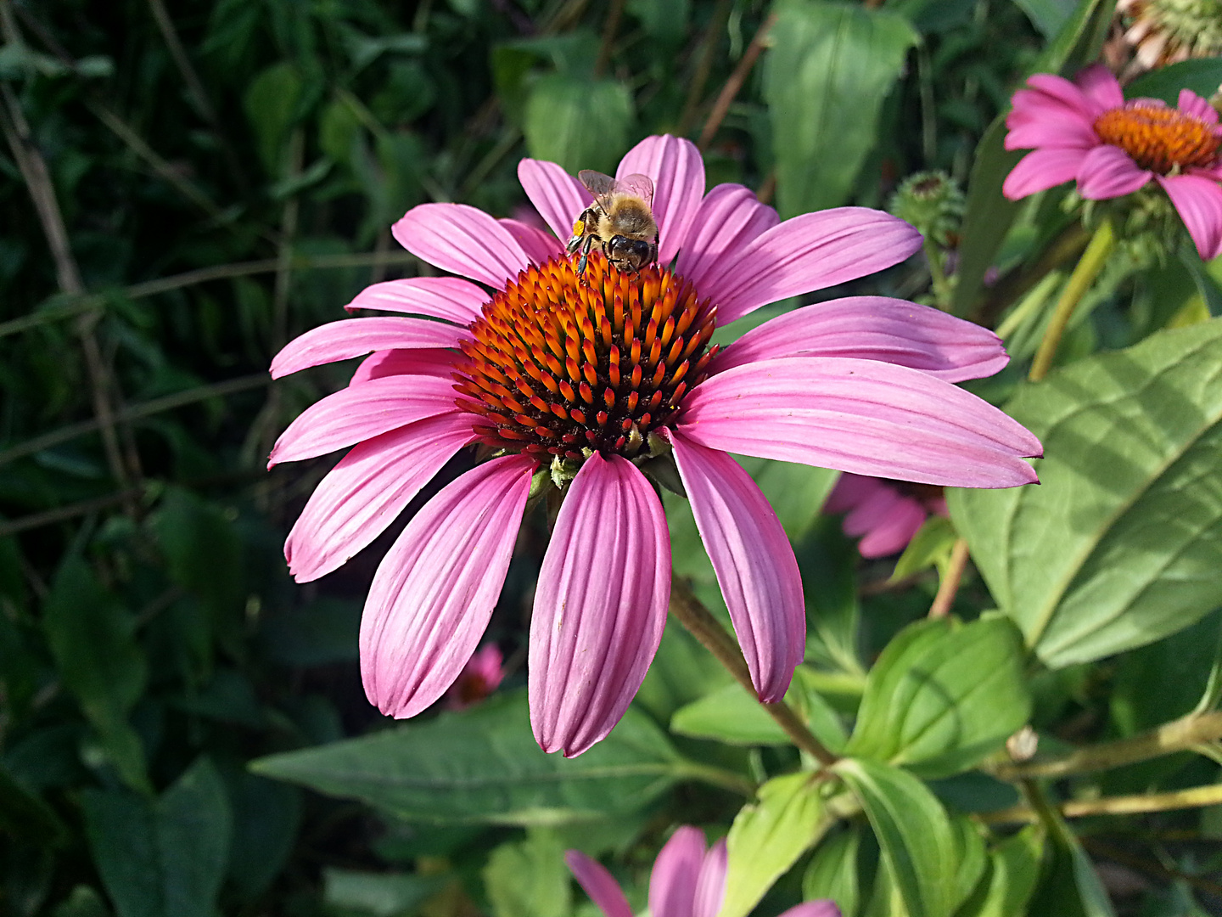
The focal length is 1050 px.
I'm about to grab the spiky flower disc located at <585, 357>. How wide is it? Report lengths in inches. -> About 1.5 inches across.
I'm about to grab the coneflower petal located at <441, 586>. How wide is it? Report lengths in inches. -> About 0.6 inches across.
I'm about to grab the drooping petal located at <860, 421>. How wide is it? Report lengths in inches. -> About 0.5 inches across.
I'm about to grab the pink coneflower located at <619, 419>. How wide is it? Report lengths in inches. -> About 3.7 inches across.
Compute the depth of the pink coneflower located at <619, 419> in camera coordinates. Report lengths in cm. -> About 14.5 centimetres from the camera.
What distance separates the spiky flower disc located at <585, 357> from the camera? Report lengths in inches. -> It's roughly 5.9 inches from the lens.
